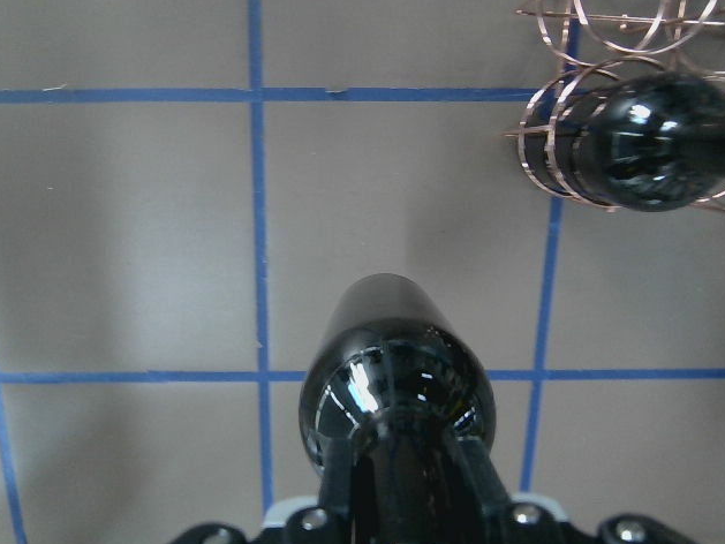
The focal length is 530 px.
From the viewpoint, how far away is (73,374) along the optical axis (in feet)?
1.554

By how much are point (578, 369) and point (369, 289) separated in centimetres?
28.3

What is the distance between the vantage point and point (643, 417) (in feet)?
1.605

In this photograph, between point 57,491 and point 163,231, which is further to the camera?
point 57,491

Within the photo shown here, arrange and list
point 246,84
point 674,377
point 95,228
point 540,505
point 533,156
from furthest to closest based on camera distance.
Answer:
point 674,377
point 95,228
point 246,84
point 533,156
point 540,505

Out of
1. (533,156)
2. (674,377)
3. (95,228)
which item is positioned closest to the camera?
(533,156)

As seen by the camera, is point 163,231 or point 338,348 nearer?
point 338,348

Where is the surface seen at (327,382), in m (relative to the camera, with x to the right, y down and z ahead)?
(-0.012, 0.039, 0.188)

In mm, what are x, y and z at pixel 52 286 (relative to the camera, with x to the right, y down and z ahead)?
(-263, 12, 454)

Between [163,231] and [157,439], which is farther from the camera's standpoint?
[157,439]

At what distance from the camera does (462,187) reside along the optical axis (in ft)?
1.427

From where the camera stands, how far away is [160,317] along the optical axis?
0.461 metres

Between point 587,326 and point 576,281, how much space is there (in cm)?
4.3

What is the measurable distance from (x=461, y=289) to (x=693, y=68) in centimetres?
25.1

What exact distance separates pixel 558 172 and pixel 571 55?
0.139 m

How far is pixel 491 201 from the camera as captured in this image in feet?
1.437

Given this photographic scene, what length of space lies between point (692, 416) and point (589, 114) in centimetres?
34.8

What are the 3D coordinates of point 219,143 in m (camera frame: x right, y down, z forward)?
(-0.114, -0.102, 0.425)

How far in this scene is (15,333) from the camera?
0.464 meters

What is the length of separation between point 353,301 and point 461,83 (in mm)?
235

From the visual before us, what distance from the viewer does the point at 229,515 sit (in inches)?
20.14

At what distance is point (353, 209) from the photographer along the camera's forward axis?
43.9 cm

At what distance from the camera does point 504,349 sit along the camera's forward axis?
1.545ft
